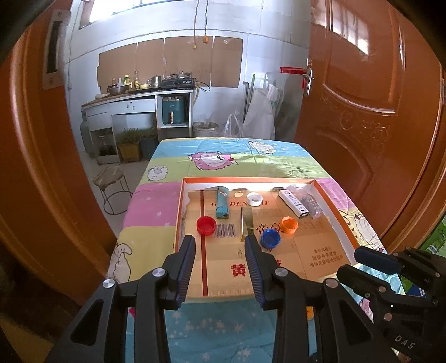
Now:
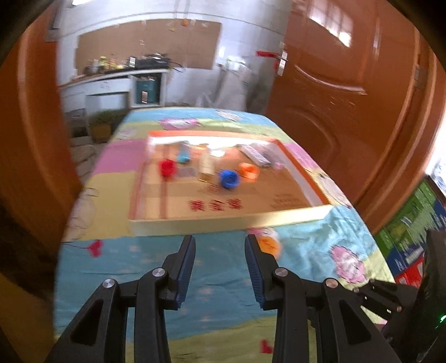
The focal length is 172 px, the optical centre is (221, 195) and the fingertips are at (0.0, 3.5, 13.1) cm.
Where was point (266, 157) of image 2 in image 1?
[304, 203]
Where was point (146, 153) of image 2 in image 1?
[181, 205]
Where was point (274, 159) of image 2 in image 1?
[312, 204]
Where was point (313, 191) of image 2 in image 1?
[348, 239]
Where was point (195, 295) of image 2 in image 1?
[234, 356]
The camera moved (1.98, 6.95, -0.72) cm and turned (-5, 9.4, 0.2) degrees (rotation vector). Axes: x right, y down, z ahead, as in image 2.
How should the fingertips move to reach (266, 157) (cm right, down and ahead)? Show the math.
Match in image 1: (304, 203)
Lens distortion: too large to triangulate
Depth by eye ≈ 35.2 cm
Right of the camera ≈ 9.6 cm
Down from the camera ≈ -8.2 cm
From the fingertips = (right, down, depth) − fingertips = (9.6, -8.2, 35.2) − (0.0, 3.5, 13.1) = (9.6, -11.7, 22.1) cm
Between the fingers? no
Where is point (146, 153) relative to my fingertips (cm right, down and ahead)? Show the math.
Match in image 1: (181, 205)
Lens distortion: too large to triangulate
Depth by eye ≈ 28.0 cm
Right of the camera ≈ -13.5 cm
Down from the camera ≈ -7.4 cm
From the fingertips = (right, down, depth) − fingertips = (-13.5, -7.4, 28.0) − (0.0, 3.5, 13.1) = (-13.5, -10.9, 14.9) cm
Between the fingers? no
